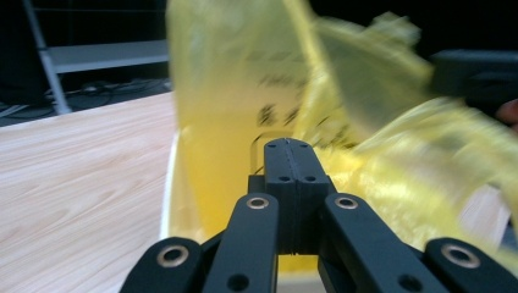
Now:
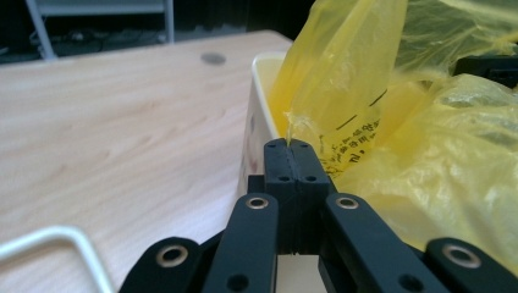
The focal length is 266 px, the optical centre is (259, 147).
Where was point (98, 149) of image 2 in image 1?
[57, 208]
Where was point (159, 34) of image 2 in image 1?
[165, 82]
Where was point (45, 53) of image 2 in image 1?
[59, 107]
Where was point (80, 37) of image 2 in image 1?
[92, 90]
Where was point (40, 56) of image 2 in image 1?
[54, 111]
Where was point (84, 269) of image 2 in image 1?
out of view
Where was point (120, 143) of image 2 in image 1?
[81, 200]
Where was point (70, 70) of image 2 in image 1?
[49, 128]
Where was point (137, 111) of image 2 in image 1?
[106, 165]
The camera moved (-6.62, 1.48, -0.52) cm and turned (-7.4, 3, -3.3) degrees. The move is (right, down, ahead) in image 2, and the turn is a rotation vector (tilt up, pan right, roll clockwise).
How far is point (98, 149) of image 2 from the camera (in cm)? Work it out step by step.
In image 1: (57, 208)
Lens distortion: small
Without the rotation = (57, 208) rotated by (7.4, -3, 3.3) degrees = (36, 162)
Shift in x = 36 - 98 = -62 px
Pixels from centre = 36 - 259 = -223 px
Depth = (focal length * move right - pixels from centre * move ahead) / shift = (266 * (-6.62) - (-223) * (-0.52)) / (-62) = (-1760.92 - 115.96) / (-62) = -1876.88 / (-62) = 30.3 cm
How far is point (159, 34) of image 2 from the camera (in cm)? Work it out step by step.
In image 1: (165, 82)
Lens distortion: small
Without the rotation = (165, 82) rotated by (7.4, -3, 3.3) degrees = (150, 36)
Shift in x = 150 - 159 = -9 px, too small to triangulate
Estimated depth: about 200.0 cm
